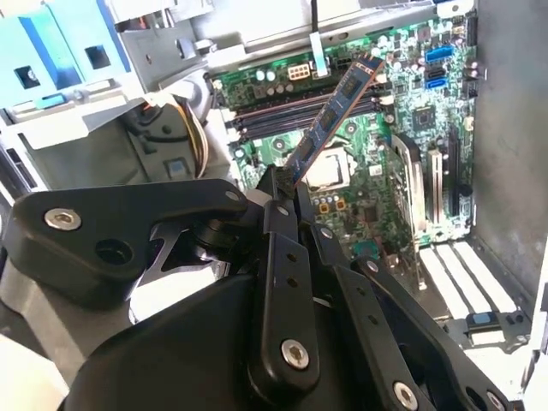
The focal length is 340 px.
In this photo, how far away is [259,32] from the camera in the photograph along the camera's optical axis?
1.051ft

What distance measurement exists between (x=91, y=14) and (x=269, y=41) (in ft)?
0.62

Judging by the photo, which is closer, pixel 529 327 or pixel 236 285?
pixel 236 285

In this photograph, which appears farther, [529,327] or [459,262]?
[459,262]

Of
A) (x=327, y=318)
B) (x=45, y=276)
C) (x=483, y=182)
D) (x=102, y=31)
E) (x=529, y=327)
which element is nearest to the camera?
(x=45, y=276)

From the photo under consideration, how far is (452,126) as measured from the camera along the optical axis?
333 mm

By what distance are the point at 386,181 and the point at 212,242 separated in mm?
303

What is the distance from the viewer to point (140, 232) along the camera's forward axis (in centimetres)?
7.7

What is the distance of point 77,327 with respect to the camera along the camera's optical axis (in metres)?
0.06

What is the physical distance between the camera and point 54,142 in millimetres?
212

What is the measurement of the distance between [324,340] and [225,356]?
26 millimetres

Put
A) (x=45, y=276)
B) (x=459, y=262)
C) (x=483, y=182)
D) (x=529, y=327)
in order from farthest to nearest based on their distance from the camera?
(x=459, y=262), (x=483, y=182), (x=529, y=327), (x=45, y=276)

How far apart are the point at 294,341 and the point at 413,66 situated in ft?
1.01

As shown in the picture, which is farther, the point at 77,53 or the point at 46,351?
the point at 77,53

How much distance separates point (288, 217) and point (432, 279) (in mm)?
302

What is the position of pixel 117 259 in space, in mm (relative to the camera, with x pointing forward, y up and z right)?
(68, -11, -31)

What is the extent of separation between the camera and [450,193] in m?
0.37

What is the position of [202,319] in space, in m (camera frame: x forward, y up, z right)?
(0.069, -0.023, -0.014)

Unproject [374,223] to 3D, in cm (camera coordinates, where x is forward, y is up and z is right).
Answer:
(39.8, -2.1, 11.9)

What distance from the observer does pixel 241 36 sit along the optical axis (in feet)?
1.06

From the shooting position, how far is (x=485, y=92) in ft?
1.01

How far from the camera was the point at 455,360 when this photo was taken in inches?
3.33

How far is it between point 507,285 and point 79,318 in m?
0.39
